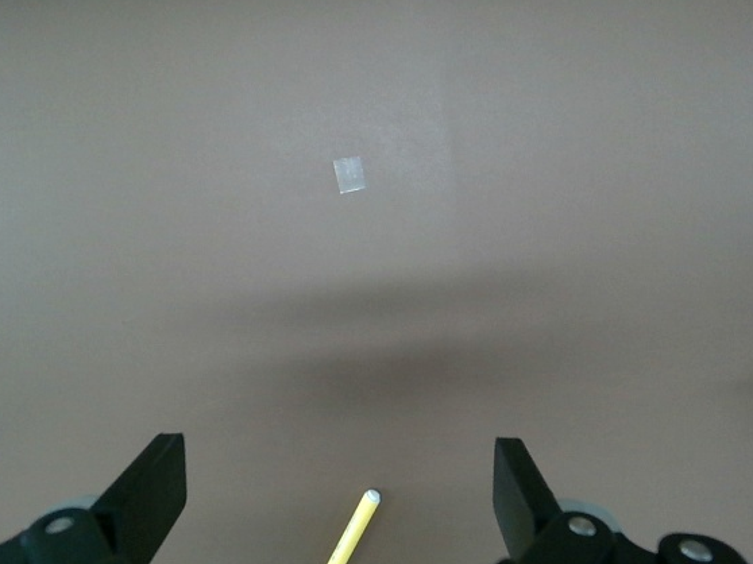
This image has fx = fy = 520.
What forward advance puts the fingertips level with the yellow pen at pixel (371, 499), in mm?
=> 309 millimetres more.
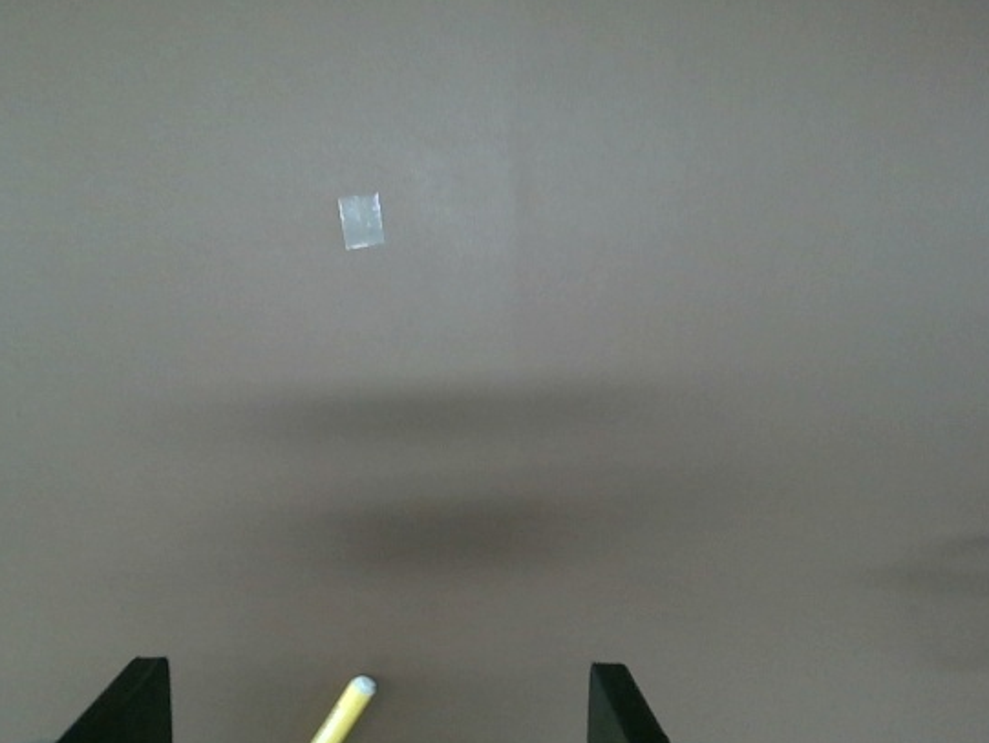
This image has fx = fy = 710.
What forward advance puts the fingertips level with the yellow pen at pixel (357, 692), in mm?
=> 296 millimetres more.
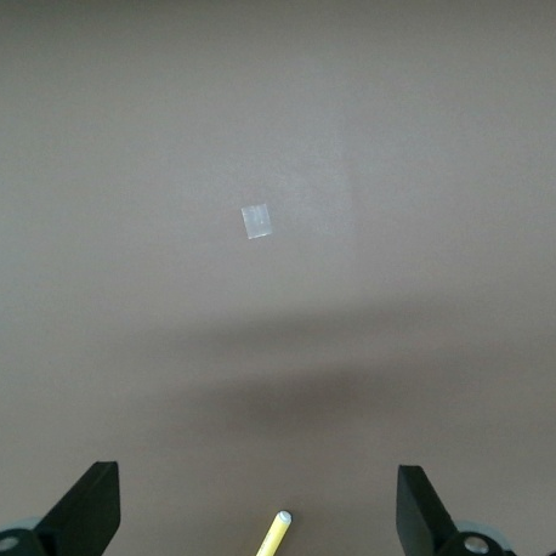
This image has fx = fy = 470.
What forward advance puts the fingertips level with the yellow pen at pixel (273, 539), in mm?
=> 299 millimetres more.
